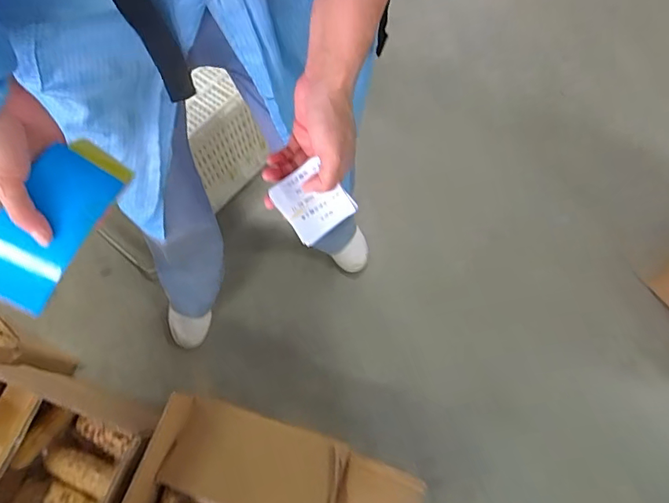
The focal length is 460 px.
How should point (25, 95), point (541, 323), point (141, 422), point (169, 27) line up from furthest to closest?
point (541, 323)
point (141, 422)
point (169, 27)
point (25, 95)

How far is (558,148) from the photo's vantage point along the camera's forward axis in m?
1.31

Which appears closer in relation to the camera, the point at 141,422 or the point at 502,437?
the point at 141,422

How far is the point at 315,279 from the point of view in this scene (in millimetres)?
1106

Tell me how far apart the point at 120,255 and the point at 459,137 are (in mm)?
964

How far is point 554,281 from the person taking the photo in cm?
123.4

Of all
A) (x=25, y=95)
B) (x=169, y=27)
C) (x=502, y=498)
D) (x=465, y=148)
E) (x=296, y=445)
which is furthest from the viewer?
(x=465, y=148)

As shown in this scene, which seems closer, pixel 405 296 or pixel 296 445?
pixel 296 445

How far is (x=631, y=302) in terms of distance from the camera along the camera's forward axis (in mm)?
1130

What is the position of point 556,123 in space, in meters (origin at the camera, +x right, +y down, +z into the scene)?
(0.627, -0.362, 1.313)

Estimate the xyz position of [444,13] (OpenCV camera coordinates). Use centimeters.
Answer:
(32.8, -71.2, 139.1)

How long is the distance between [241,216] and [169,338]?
0.33m

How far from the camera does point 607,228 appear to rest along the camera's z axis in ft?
4.02

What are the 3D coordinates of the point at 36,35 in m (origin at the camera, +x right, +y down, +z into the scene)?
(-0.269, -0.195, 0.420)

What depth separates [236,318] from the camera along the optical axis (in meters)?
1.06

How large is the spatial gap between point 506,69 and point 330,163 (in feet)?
3.84

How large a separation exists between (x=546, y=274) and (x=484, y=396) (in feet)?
1.39

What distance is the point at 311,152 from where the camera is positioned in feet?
1.48

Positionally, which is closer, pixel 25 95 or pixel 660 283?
pixel 25 95

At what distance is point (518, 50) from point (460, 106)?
9.45 inches

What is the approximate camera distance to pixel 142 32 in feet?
1.42

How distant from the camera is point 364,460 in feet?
2.41

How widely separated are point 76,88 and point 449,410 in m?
0.89
